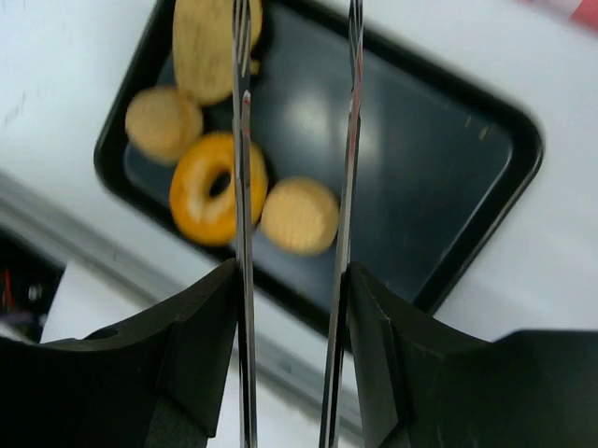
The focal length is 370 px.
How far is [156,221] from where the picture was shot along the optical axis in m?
0.347

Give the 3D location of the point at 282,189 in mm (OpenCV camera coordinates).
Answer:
(-20, -27, 303)

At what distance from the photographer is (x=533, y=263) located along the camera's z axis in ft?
0.970

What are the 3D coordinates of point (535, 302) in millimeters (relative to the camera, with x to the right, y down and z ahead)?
(188, 67, 299)

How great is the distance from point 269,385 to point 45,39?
16.53 inches

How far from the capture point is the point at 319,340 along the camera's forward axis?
346mm

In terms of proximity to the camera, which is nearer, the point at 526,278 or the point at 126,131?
the point at 526,278

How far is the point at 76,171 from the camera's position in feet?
1.262

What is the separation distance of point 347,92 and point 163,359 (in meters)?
0.284

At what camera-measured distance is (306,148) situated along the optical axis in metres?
0.326

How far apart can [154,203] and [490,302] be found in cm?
32.1

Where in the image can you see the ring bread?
(213, 187)

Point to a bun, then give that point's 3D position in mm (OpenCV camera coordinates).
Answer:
(299, 217), at (-6, -3, 298)

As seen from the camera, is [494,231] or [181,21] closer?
[494,231]

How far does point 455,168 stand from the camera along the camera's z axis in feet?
0.986

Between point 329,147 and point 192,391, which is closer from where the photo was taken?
point 192,391

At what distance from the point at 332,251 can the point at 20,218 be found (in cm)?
35.5

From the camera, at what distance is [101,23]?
1.171 ft

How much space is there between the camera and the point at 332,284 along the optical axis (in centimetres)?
33.6
